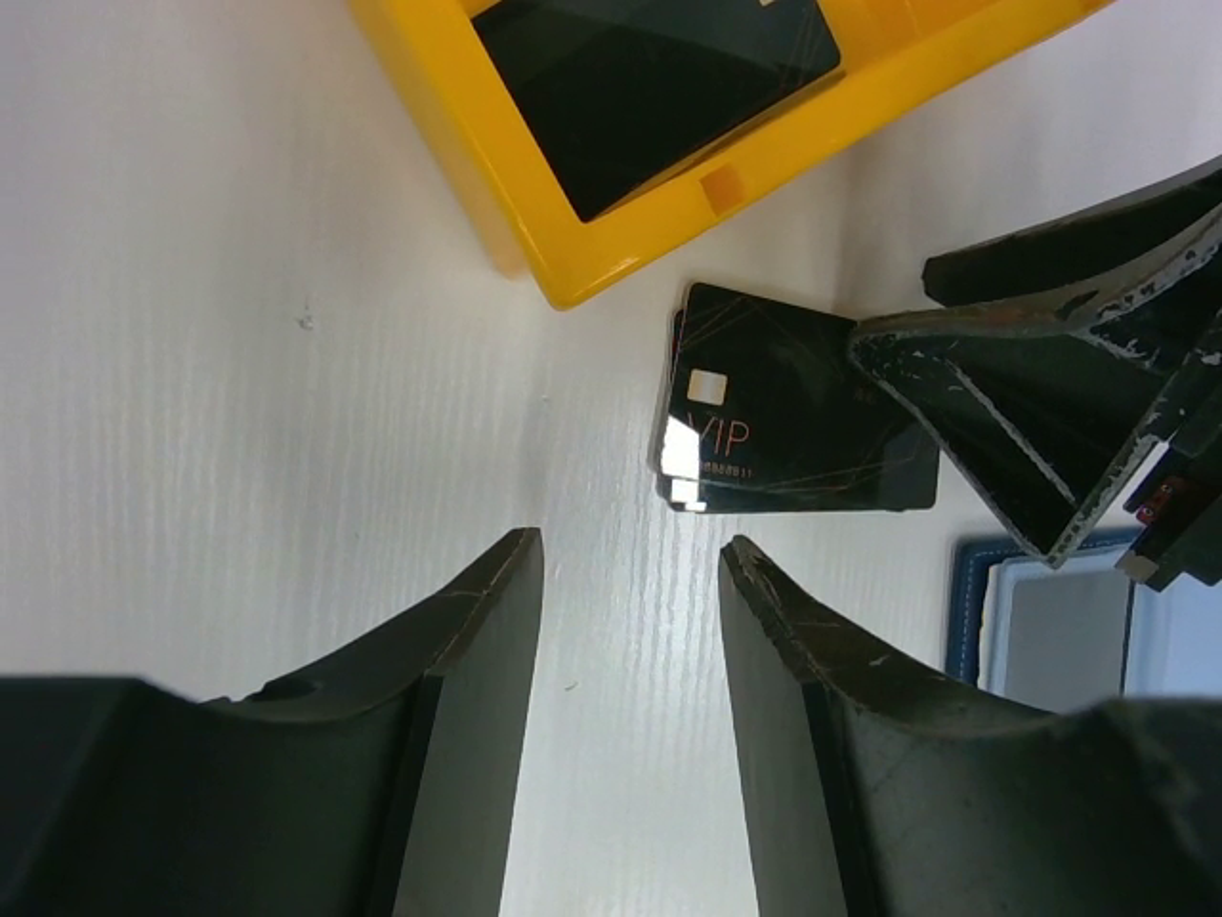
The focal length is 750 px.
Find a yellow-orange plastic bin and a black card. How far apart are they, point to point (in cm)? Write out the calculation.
Yellow-orange plastic bin: at (982, 29), depth ≈ 13.6 cm
Black card: at (770, 409), depth ≈ 21.5 cm
Difference across the image ≈ 6.9 cm
Depth difference = 21.5 − 13.6 = 7.9 cm
Total distance = √(difference across the image² + depth difference²) = √(6.9² + 7.9²) = 10.5 cm
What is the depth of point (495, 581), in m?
0.113
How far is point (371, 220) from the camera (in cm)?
18.0
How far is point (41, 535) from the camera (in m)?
0.167
